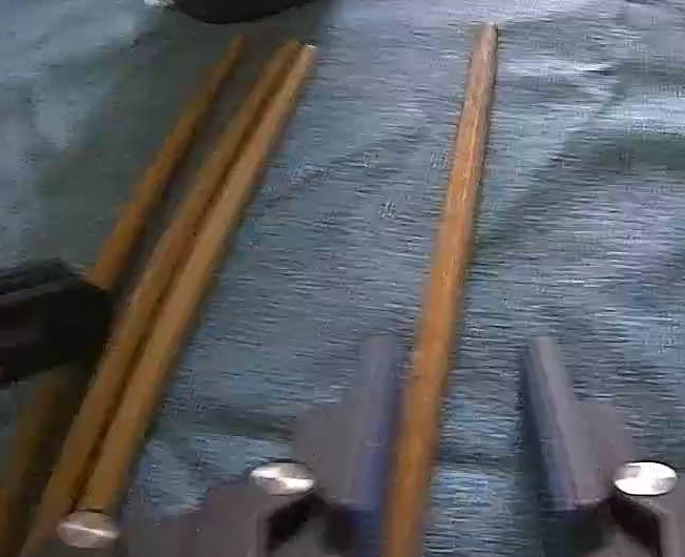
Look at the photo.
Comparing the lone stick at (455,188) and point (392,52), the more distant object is point (392,52).
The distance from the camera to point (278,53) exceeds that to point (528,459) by 74 mm.
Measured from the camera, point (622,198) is 141 mm away.
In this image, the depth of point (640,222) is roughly 137 mm.
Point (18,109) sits 217 mm from the camera.
